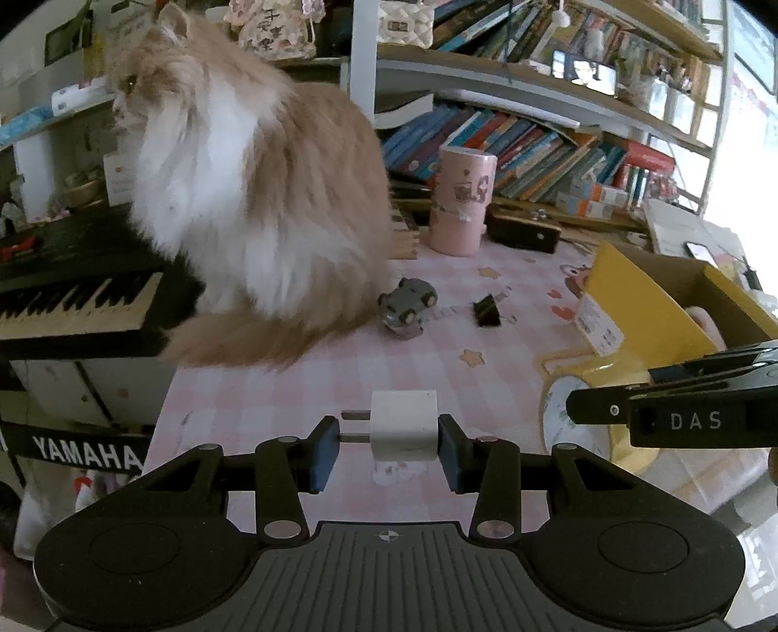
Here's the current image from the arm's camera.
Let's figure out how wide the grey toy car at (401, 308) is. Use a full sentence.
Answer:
Measured across, the grey toy car at (401, 308) comes to 4.7 centimeters.
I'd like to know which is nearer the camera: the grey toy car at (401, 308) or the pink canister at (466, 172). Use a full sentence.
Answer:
From the camera's viewpoint, the closer of the grey toy car at (401, 308) and the pink canister at (466, 172) is the grey toy car.
